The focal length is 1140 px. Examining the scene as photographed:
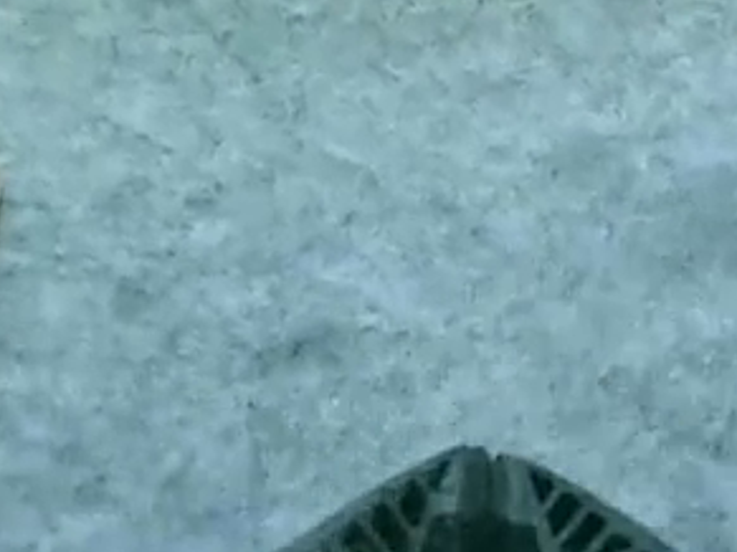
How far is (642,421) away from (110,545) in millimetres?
85

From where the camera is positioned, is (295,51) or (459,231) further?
(295,51)

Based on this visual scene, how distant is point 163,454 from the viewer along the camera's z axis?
7.57 inches

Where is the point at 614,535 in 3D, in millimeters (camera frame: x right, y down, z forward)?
(23, 25, 108)

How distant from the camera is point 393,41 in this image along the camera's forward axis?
0.231 metres

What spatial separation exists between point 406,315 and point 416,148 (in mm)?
36

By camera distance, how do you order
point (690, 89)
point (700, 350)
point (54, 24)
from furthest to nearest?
point (54, 24) → point (690, 89) → point (700, 350)

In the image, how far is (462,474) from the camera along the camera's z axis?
0.122 metres

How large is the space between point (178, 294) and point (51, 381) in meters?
0.024

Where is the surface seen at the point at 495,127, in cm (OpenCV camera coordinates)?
(2.4, -2.8, 21.7)

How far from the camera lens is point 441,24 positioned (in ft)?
0.760

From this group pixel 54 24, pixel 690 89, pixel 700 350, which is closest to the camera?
pixel 700 350

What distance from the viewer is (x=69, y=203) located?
0.723 ft

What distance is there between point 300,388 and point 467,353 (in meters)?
0.028

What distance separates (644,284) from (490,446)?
40mm

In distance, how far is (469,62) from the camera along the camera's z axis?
0.226m

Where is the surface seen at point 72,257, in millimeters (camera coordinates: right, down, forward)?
(-51, -3, 214)

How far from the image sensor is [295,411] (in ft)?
0.632

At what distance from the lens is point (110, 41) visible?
0.239 meters

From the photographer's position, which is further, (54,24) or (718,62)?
(54,24)

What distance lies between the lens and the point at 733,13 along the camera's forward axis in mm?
223

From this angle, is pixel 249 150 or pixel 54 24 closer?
pixel 249 150

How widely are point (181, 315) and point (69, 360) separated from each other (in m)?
0.019
